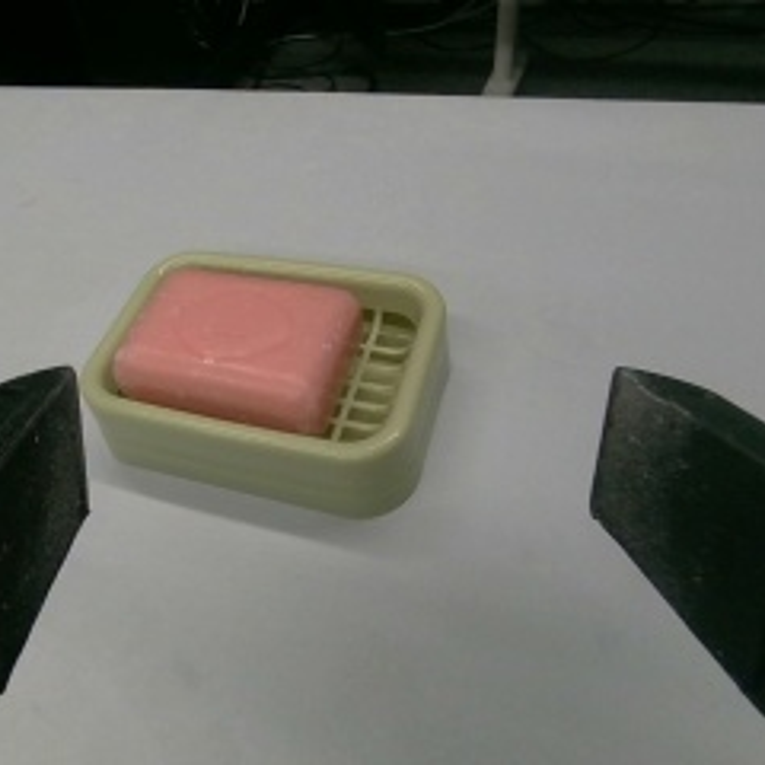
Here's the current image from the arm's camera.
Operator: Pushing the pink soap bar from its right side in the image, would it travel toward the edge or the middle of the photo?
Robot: the edge
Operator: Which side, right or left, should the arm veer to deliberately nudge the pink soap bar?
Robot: left
